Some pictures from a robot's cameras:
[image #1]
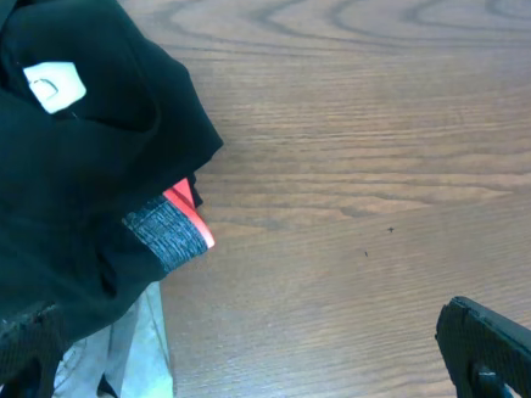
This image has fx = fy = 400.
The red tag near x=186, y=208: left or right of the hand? left
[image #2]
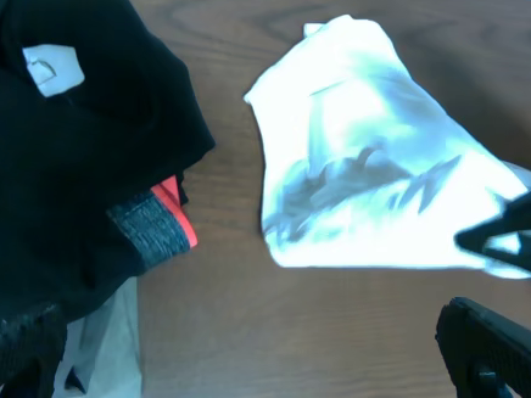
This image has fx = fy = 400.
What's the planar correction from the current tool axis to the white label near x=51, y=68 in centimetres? left: 12.1 centimeters, up: 2.8 centimeters
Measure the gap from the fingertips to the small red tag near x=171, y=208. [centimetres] approx. 20.7 centimeters
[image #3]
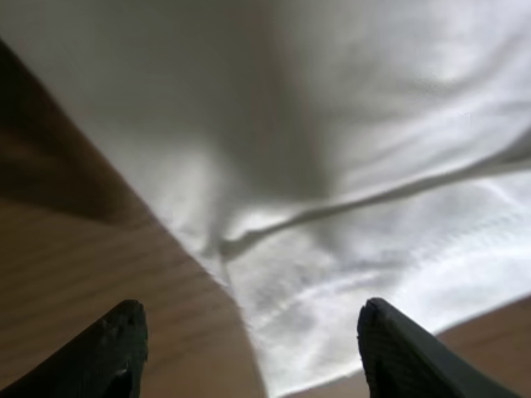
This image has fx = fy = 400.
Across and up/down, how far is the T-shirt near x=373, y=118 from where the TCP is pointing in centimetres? right: 3.3 centimeters, up: 4.0 centimeters
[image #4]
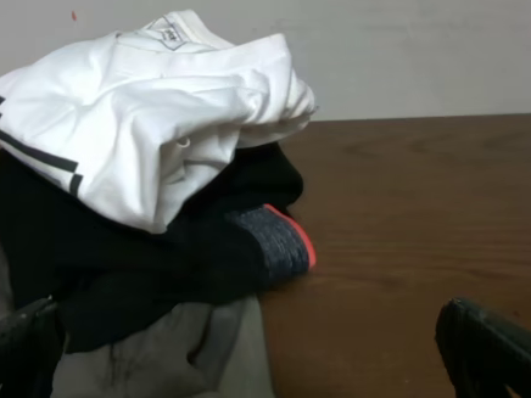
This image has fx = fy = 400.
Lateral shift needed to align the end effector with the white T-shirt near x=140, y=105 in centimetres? left: 6.2 centimeters
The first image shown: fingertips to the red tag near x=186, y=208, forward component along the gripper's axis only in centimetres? approx. 18.6 centimeters
